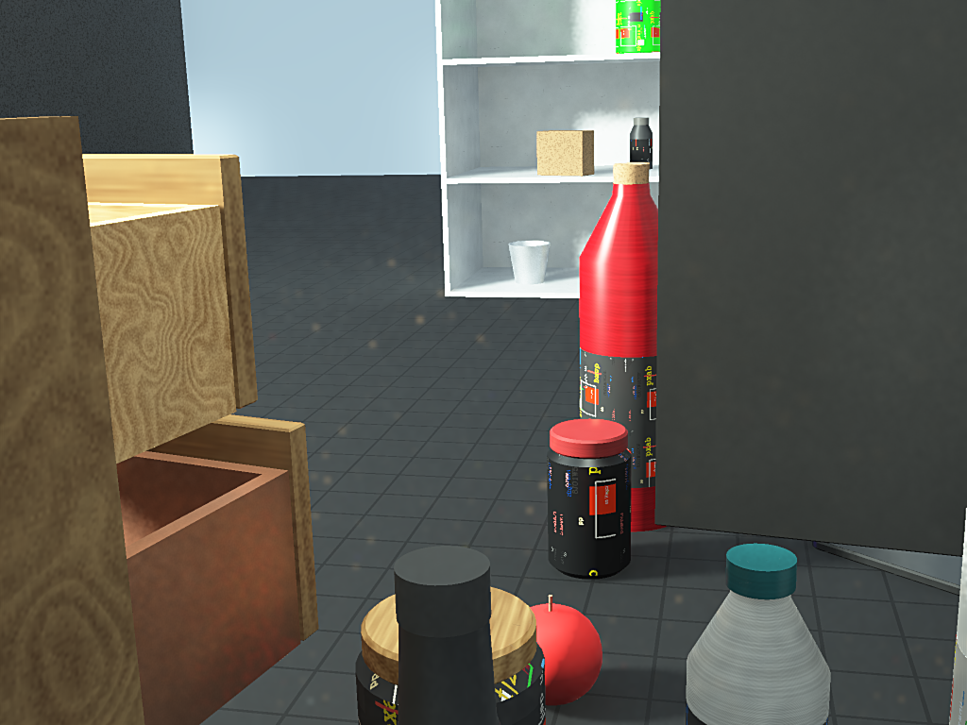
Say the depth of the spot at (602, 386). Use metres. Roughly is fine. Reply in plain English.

From the look of it, the spot at (602, 386) is 0.95 meters from the camera.

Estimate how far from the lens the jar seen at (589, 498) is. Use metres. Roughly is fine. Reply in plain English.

The depth of the jar seen at (589, 498) is 0.85 meters.

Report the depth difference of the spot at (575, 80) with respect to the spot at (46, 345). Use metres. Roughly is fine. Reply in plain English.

Along the depth axis, the spot at (575, 80) lies beyond the spot at (46, 345) by 1.92 meters.

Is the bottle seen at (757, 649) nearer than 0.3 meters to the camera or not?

No.

